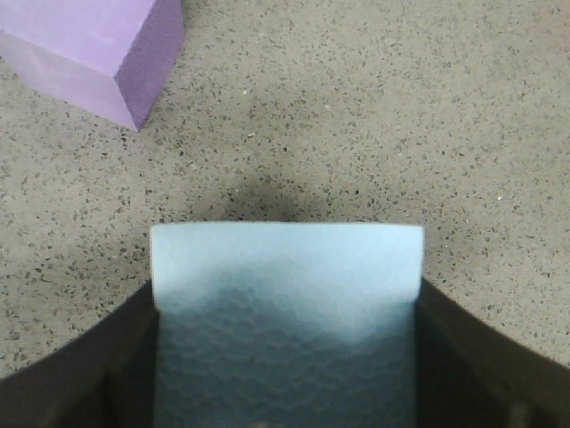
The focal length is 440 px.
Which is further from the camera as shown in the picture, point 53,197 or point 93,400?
point 53,197

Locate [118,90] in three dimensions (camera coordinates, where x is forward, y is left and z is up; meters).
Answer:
(0.181, 0.069, 0.043)

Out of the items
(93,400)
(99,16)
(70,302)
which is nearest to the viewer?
(93,400)

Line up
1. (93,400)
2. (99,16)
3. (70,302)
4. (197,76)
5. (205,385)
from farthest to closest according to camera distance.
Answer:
(197,76) → (70,302) → (99,16) → (205,385) → (93,400)

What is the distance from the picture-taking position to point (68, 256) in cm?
20.8

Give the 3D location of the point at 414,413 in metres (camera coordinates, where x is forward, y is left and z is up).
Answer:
(0.093, -0.027, -0.046)

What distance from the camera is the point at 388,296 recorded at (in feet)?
0.31

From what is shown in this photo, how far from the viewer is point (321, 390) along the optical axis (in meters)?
0.09

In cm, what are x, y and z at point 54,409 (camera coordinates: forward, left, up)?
(6.0, 3.2, -2.9)

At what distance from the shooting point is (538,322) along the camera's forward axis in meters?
0.24

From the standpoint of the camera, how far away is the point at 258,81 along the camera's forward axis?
24.5 centimetres

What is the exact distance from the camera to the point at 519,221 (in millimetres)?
253

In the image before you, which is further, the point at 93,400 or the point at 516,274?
the point at 516,274

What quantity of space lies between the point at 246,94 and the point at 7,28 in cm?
11.3

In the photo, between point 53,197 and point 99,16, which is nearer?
point 99,16

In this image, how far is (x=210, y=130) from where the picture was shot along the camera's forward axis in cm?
23.4

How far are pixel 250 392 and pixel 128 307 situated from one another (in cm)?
3.1

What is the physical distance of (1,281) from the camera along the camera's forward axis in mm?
201

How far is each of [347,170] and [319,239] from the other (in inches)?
6.00

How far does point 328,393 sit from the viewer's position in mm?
91

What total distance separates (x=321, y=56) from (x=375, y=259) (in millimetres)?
186

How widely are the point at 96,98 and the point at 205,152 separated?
0.06 meters

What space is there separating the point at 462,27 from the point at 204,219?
0.657ft
